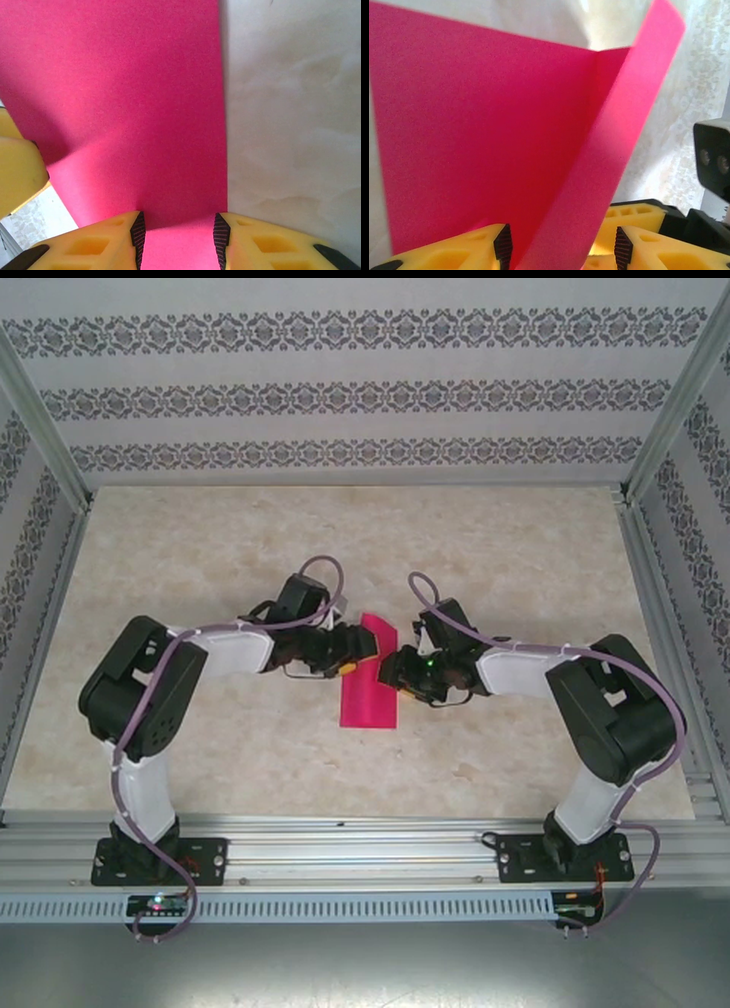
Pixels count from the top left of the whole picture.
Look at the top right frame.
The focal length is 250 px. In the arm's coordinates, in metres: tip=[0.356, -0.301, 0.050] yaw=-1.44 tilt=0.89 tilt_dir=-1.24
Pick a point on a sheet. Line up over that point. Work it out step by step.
Sheet: at (485, 139)
Where the gripper would land: (511, 208)
Gap right in the image ≈ -0.010 m
Gap up in the image ≈ 0.035 m
Image right, in the arm's axes = (cos(yaw), sin(yaw)) = (cos(-1.44), sin(-1.44)) = (0.130, -0.991)
Image up, in the arm's axes = (-sin(yaw), cos(yaw)) = (0.991, 0.130)
Move = gap right × image right + gap up × image up = -0.010 × (0.130, -0.991) + 0.035 × (0.991, 0.130) = (0.033, 0.014) m
New position = tip + move = (0.356, -0.301) + (0.033, 0.014) = (0.389, -0.287) m
Length of the move = √(0.033² + 0.014²) = 0.036 m
Already lined up (within 0.02 m)? 0.036 ≥ 0.02, so no
